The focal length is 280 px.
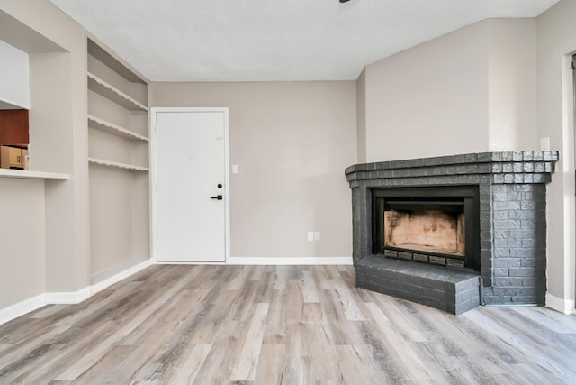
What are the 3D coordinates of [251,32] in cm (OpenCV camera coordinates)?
(-33, -143, 250)

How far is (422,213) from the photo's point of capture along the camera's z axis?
2.75 m

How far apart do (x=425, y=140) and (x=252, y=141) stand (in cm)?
202

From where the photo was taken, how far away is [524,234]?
2.22 meters

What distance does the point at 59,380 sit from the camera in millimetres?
1405

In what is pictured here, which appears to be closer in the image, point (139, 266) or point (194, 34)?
point (194, 34)

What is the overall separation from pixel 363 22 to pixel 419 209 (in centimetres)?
177

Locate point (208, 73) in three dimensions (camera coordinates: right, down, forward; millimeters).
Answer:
(-957, -1427, 3352)

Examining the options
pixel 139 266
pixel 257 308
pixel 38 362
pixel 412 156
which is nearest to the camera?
pixel 38 362

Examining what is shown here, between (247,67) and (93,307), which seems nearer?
(93,307)

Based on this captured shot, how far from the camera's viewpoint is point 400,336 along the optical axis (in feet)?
5.84

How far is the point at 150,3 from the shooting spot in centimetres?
212

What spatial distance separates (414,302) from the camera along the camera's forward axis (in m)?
2.33

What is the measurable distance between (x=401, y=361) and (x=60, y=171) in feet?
9.41

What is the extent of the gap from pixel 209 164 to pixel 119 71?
4.75 feet

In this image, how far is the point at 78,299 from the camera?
7.80 ft

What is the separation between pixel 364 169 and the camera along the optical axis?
9.66 ft

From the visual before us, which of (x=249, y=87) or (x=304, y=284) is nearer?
(x=304, y=284)

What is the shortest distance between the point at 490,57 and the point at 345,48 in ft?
4.08

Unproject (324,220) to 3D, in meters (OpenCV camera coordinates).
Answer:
(0.47, 0.36, 3.60)

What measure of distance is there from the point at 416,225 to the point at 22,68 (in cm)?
373

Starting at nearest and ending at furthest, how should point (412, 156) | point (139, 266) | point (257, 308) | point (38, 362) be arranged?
point (38, 362) < point (257, 308) < point (412, 156) < point (139, 266)

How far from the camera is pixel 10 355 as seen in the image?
5.33ft
